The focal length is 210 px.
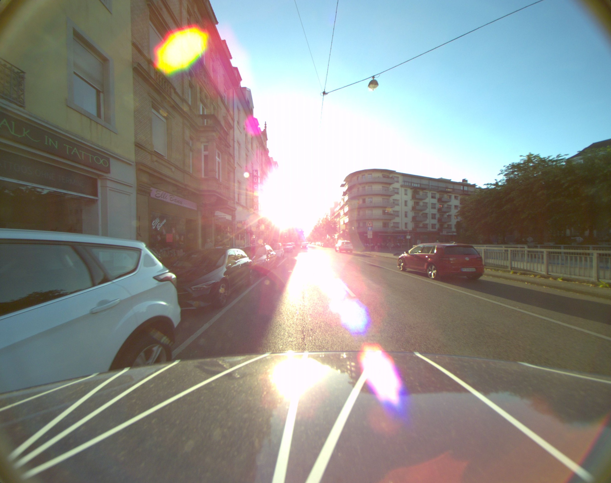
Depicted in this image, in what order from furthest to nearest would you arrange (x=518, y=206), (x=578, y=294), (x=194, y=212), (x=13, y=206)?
(x=518, y=206), (x=194, y=212), (x=13, y=206), (x=578, y=294)

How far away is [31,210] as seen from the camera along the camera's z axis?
7.67m

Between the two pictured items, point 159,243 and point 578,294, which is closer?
point 578,294

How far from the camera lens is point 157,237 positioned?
36.0 ft

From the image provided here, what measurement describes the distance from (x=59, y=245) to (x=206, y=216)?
272 inches

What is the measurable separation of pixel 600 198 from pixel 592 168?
287 cm

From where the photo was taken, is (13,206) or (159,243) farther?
(159,243)

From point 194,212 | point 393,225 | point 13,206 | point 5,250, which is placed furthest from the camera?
point 393,225

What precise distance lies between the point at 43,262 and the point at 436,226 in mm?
68935

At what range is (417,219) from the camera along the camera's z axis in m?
53.8

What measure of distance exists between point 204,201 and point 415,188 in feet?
182

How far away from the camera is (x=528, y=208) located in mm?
17953

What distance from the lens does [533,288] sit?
7.43m

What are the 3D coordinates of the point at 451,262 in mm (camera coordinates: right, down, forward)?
(4970, 625, 7385)

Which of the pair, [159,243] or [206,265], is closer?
[206,265]

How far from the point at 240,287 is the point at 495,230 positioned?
2480 cm

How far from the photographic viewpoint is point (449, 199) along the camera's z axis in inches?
2308

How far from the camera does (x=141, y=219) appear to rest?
8.44 metres

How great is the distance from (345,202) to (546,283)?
55245 mm

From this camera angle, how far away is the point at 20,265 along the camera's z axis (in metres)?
1.39

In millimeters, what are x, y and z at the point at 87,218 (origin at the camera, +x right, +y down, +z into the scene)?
(-7055, -796, 6894)

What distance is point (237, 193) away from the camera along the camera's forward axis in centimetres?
2033

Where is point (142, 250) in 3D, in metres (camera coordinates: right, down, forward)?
(-6.49, 0.24, 8.47)
